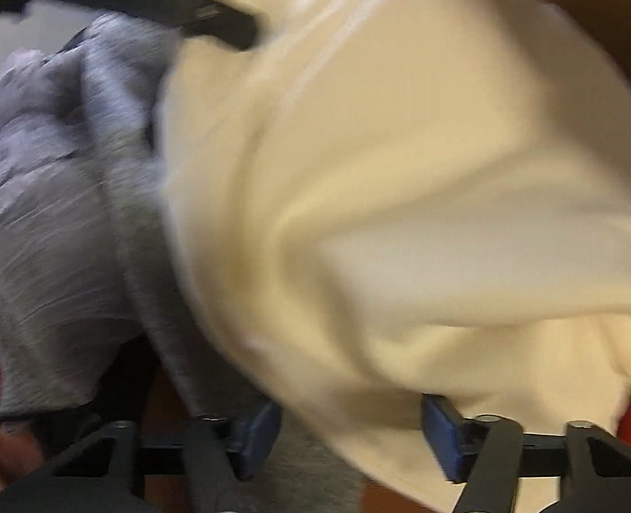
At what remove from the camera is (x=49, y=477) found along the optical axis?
56mm

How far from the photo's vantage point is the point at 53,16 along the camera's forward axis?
97.9 cm

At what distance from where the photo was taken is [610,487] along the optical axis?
4.9 cm

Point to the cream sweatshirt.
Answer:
[434, 193]

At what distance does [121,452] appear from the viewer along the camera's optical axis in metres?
0.070

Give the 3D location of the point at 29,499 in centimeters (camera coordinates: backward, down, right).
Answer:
(-4.9, 3.7, -4.8)

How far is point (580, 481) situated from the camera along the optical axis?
5.3 cm

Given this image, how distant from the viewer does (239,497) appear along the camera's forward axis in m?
0.058

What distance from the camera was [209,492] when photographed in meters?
0.059

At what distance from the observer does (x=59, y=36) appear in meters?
1.028
